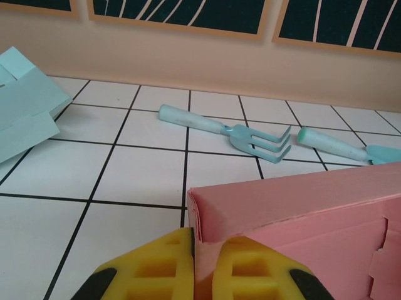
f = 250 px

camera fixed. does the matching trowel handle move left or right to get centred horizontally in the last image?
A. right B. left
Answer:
B. left
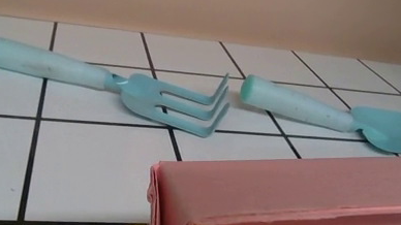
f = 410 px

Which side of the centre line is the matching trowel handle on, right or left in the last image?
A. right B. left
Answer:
A. right
